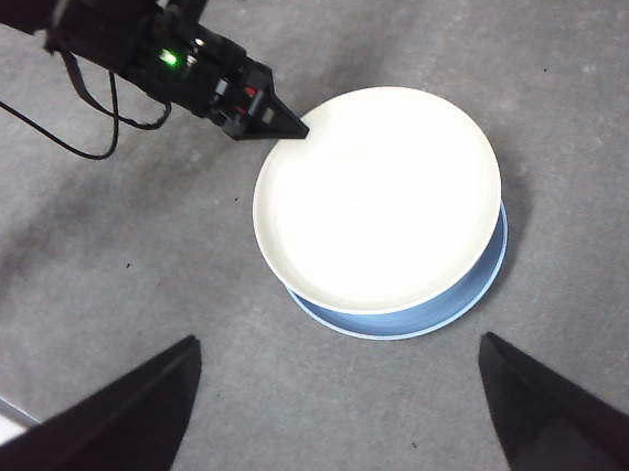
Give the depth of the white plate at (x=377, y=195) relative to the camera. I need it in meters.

0.422 m

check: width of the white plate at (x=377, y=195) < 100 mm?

nope

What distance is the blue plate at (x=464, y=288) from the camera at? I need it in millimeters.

394 mm

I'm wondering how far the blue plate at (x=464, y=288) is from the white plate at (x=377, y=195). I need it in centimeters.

10.4 cm

